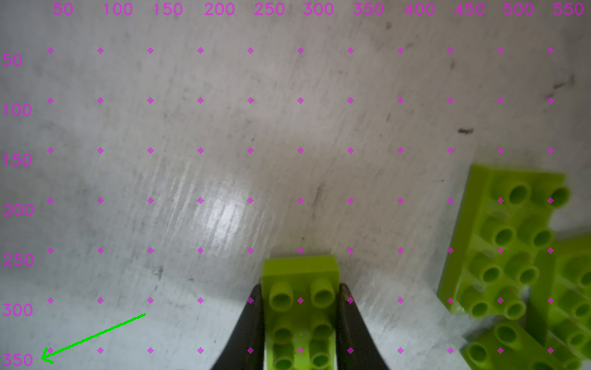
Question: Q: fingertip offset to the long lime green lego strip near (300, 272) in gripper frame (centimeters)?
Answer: 0.0 cm to the left, 1.9 cm up, 0.2 cm back

